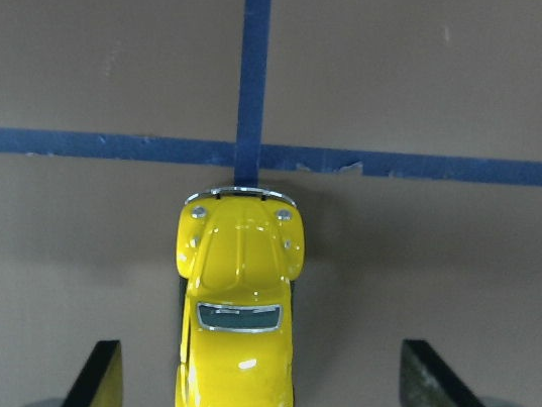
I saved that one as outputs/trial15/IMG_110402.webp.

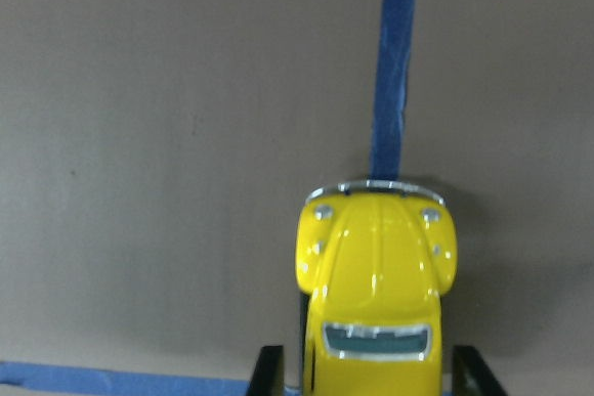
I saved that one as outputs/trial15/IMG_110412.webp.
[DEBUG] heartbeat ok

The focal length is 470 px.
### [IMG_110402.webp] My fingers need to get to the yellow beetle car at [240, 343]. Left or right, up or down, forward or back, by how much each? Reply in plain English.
To touch the yellow beetle car at [240, 343], the robot must shift its gripper 6 mm to the left, 3 mm up and 1 mm back.

